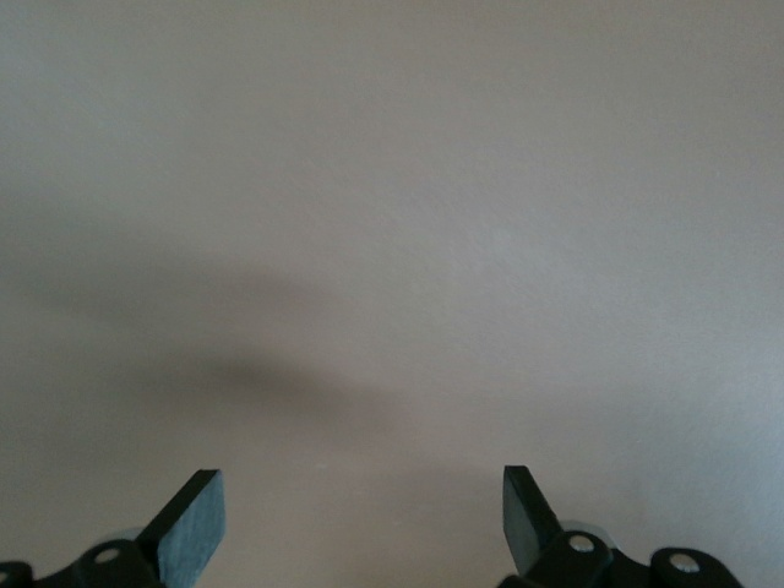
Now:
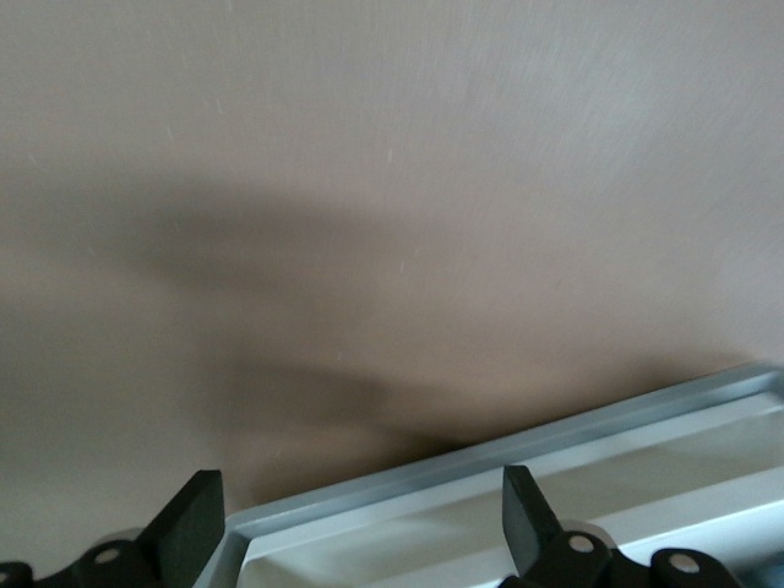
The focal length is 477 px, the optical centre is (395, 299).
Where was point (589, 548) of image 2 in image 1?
on the gripper
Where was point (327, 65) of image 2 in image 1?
[441, 555]
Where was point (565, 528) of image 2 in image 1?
on the gripper
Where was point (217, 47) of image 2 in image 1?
[383, 546]
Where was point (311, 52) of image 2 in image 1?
[434, 549]
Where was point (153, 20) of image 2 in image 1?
[351, 532]
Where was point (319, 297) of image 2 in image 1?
out of view
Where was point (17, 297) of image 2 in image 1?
out of view
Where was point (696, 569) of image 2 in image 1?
on the gripper
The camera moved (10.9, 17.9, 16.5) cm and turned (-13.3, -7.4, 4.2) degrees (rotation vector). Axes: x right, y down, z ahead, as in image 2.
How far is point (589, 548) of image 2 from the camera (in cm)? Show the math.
Match in image 1: it moves with the camera, so can't triangulate
Depth by eye ≈ 10.1 cm
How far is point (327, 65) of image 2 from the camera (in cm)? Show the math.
Match in image 1: (441, 555)
Lens distortion: small
Without the rotation = (441, 555) rotated by (13.3, 7.4, -4.2) degrees = (511, 424)
Shift in y = 424 - 65 = 359 px
Pixels from centre = 424 - 299 = 125 px
Depth = (focal length × move down - pixels from centre × move ahead) / shift = (477 × 17.9 - 125 × 16.5) / 359 = (8538.3 - 2062.5) / 359 = 6475.8 / 359 = 18.0 cm
